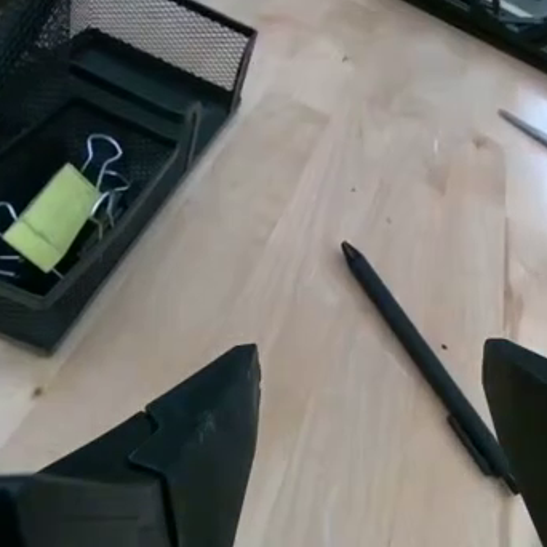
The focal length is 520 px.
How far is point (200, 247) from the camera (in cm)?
24.8
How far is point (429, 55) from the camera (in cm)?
48.4
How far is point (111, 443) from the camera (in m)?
0.065
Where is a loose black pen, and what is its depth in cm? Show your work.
Location: (423, 360)
Edge pixels: (346, 242), (514, 493)
Span in the image = √((514 − 346)² + (493 − 242)²) = 302 px
Physical span ≈ 14.1 cm
Depth = focal length × physical span ÷ span in the image = 520 × 14.1 ÷ 302 = 24.3 cm
